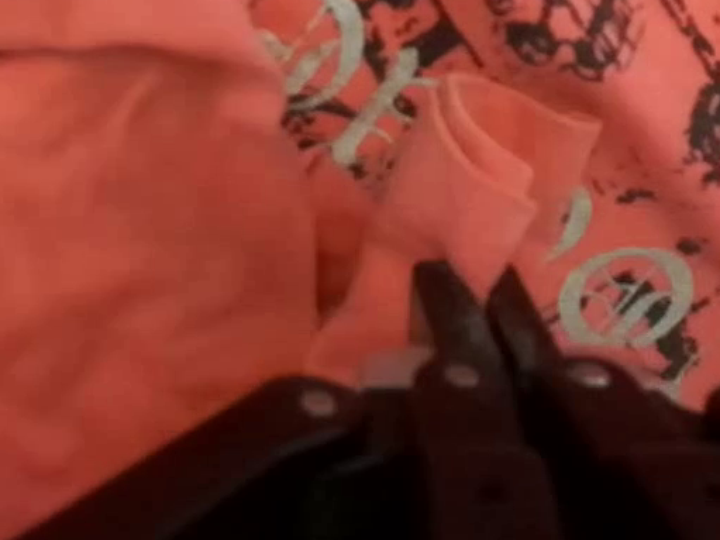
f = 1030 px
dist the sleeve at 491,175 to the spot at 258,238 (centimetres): 4.2
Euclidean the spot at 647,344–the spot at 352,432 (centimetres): 11.2
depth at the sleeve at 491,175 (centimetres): 17.1
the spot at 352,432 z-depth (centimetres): 12.0
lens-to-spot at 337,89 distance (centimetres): 18.4
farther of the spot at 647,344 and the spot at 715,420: spot at 647,344
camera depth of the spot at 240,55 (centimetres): 16.1
